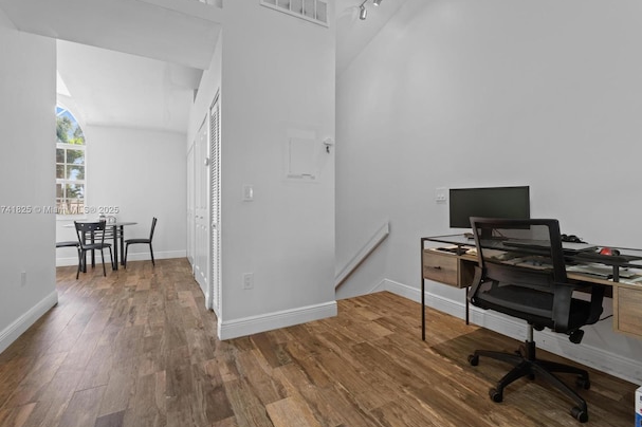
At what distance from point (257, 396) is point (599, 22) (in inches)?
123

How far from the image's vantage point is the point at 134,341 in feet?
7.61

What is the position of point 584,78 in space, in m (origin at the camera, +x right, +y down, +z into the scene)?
(1.76, -0.90, 1.92)

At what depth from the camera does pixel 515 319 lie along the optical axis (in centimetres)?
232

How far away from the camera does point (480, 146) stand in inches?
101

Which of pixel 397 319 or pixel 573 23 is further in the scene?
pixel 397 319

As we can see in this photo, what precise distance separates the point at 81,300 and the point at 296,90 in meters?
3.37

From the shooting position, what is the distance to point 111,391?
1.69 meters

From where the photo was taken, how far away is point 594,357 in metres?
1.91

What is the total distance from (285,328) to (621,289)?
7.23 feet

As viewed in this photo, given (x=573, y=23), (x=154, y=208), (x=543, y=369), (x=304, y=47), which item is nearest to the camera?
(x=543, y=369)

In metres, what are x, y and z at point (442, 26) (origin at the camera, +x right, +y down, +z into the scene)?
(1.23, -1.89, 2.90)

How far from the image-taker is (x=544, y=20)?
6.93 ft

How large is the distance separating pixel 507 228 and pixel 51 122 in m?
4.29

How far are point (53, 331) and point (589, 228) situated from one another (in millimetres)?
4240

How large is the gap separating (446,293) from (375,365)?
1300 mm

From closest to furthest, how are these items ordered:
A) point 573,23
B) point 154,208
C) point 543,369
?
1. point 543,369
2. point 573,23
3. point 154,208

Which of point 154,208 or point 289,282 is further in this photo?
point 154,208

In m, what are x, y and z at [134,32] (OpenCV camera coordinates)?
(-1.53, -1.49, 2.37)

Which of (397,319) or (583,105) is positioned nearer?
(583,105)

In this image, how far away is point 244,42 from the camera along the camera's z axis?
2.39 m

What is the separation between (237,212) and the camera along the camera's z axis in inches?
94.7

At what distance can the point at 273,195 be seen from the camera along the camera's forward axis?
2.55m
